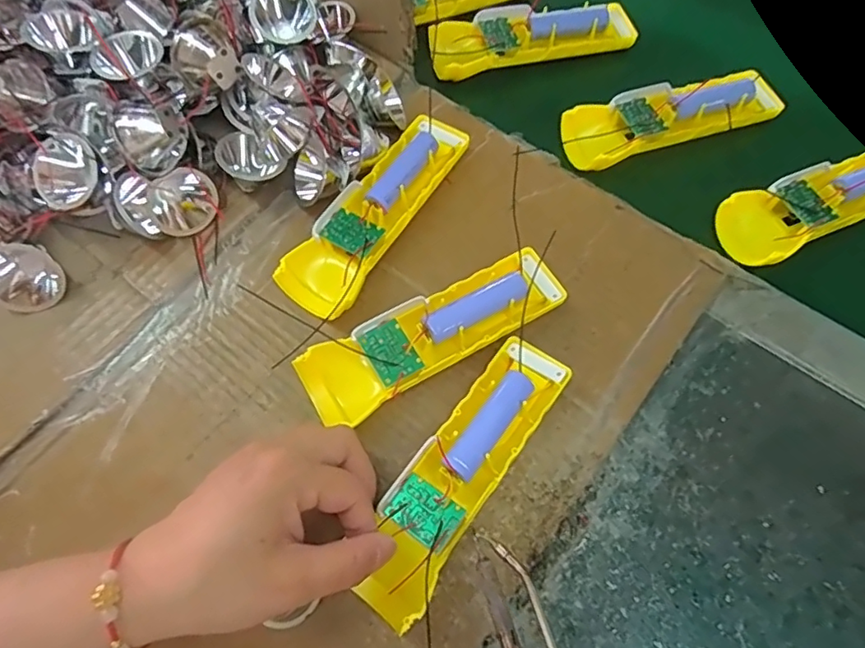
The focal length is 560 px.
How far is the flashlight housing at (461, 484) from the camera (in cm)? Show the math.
Edge pixels: (536, 347), (375, 610)
Actual size ≈ 16.2 cm
Size in the image = √((536 - 375)² + (610 - 347)²) = 308 px
Depth = focal length · actual size / size in the image = 560 · 16.2 / 308 = 29.5 cm
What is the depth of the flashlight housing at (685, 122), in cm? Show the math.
Edge pixels: (562, 146), (769, 84)
Actual size ≈ 15.3 cm
Size in the image = √((769 - 562)² + (146 - 84)²) = 216 px
Depth = focal length · actual size / size in the image = 560 · 15.3 / 216 = 39.7 cm
